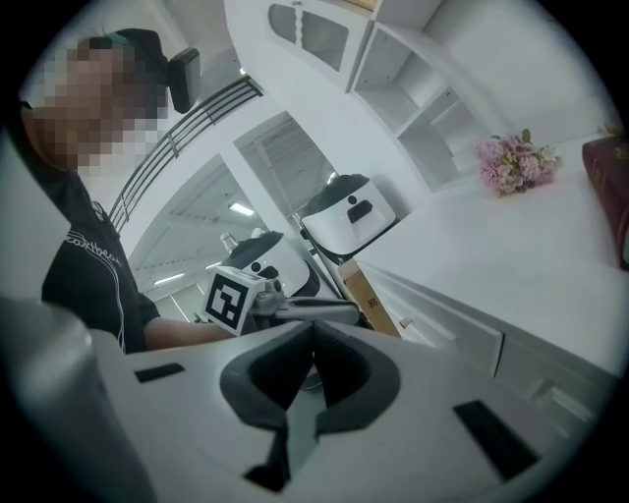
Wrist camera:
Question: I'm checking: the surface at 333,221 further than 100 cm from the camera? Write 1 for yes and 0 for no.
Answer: 0

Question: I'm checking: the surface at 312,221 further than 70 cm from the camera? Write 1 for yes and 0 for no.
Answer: 1

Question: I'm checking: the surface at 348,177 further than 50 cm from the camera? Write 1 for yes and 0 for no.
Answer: 1

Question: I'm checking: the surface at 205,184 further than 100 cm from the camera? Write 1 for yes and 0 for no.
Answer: 1

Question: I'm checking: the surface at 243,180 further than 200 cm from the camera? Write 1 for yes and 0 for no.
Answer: 0

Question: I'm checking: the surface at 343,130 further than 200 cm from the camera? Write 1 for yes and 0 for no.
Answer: 0

